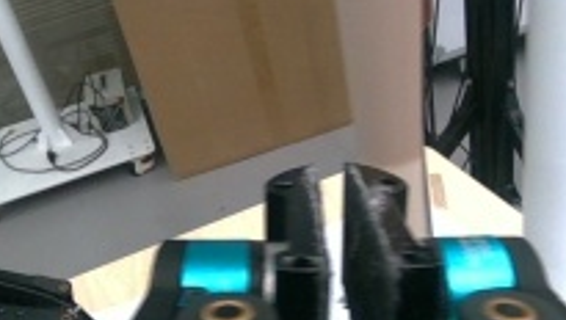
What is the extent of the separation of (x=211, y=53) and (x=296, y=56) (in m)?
0.276

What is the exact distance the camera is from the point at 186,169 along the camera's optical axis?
2007 millimetres

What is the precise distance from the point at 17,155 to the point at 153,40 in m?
0.813

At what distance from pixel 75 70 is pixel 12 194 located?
667mm

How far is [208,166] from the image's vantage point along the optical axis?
2.021 m

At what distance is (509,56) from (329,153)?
731 millimetres

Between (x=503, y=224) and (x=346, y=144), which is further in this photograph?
(x=346, y=144)

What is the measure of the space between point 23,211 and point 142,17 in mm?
807

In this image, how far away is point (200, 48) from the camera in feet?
6.040

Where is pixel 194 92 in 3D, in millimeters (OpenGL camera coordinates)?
(-280, 210, -1898)

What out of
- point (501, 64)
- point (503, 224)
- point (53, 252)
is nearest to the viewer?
point (503, 224)

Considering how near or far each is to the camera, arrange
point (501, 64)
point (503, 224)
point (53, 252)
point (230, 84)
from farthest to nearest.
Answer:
1. point (230, 84)
2. point (53, 252)
3. point (501, 64)
4. point (503, 224)

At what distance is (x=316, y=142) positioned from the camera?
6.721ft

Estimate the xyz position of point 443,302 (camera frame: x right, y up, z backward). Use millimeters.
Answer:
(22, -20, -82)

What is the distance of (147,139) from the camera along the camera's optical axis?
6.966 feet

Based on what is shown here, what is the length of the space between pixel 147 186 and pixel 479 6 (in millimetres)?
1180

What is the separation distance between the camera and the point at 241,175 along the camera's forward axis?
6.394 ft

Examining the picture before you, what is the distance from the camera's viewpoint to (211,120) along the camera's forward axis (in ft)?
6.401

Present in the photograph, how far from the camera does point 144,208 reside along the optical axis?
189.0 cm

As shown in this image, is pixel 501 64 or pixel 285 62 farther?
pixel 285 62

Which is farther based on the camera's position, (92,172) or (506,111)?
(92,172)

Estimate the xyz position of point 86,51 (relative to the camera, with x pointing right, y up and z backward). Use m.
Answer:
(-0.790, 0.436, -2.419)

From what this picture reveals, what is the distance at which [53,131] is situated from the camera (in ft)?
7.125
